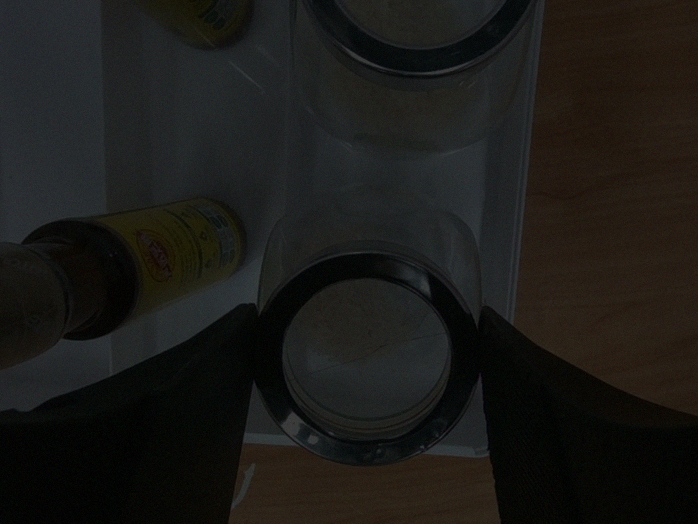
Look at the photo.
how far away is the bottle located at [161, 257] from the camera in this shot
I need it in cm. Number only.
15.3
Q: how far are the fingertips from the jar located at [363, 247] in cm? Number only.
2.9
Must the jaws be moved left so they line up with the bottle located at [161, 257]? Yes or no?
Yes
